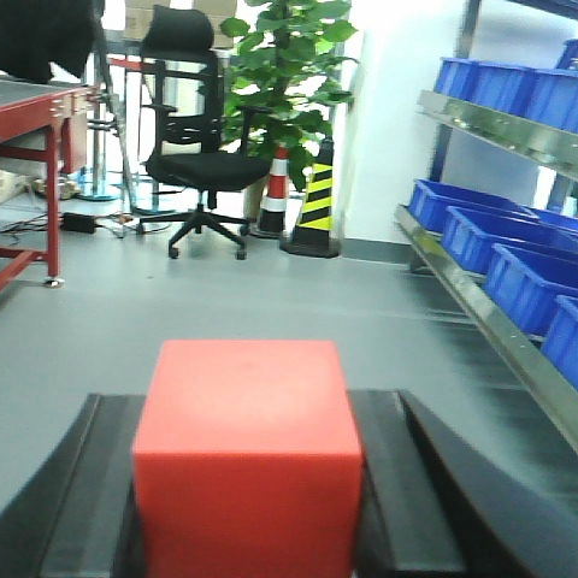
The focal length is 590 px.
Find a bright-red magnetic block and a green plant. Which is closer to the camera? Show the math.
Bright-red magnetic block: at (247, 446), depth ~ 8.1 cm
Green plant: at (284, 63), depth ~ 323.3 cm
Compare the depths: 8.1 < 323.3
Closer to the camera: bright-red magnetic block
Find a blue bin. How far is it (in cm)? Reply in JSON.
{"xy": [525, 279], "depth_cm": 169.4}
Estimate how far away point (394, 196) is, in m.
3.032
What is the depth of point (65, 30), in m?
2.460
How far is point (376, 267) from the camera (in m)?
3.065
